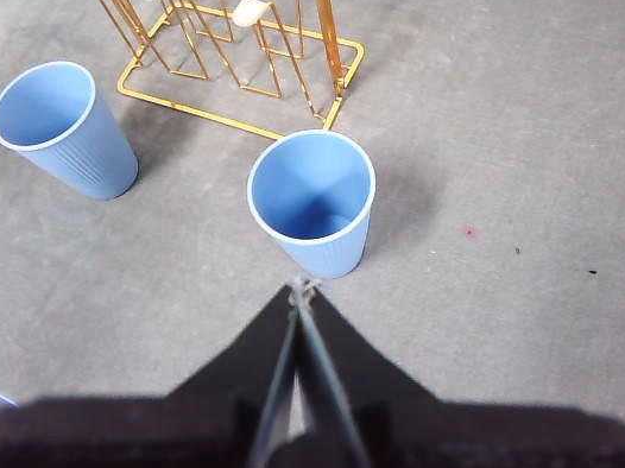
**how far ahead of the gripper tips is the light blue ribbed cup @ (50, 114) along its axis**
It's 13.8 in.

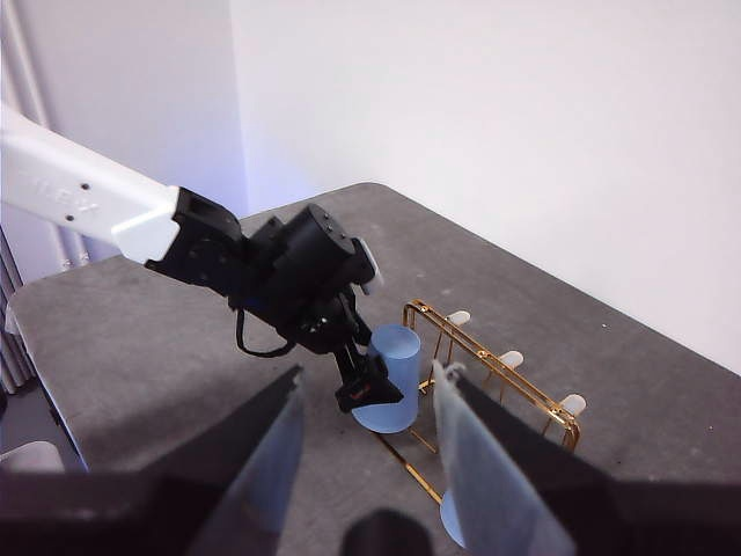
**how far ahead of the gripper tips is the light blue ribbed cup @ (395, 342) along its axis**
It's 15.0 in.

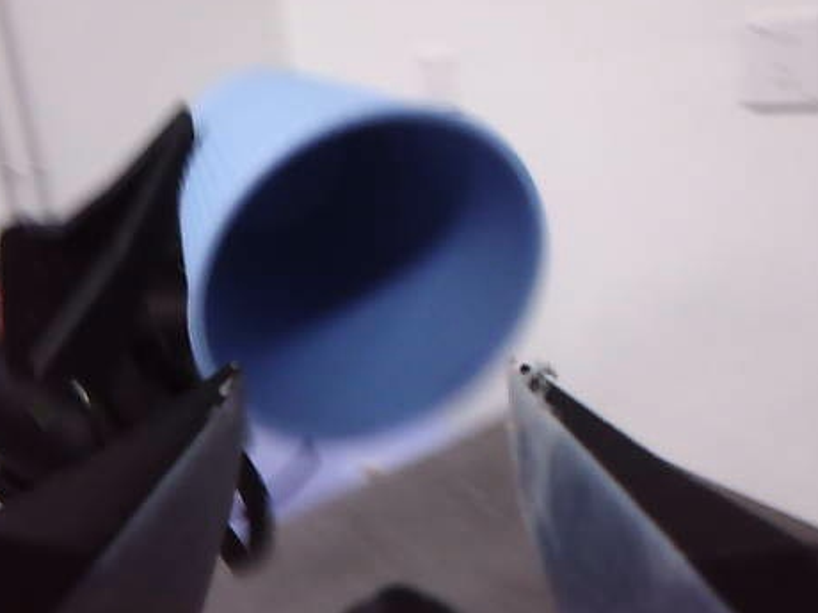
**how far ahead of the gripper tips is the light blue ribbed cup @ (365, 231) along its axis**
It's 5.7 in.

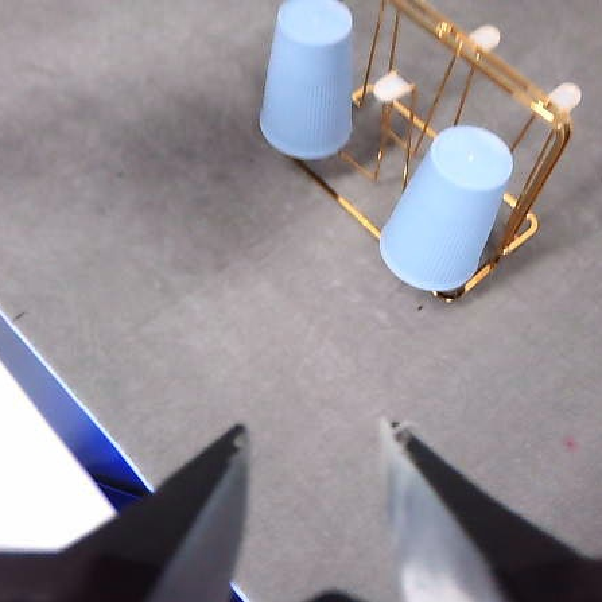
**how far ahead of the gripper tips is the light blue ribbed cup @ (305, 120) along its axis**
It's 16.2 in.

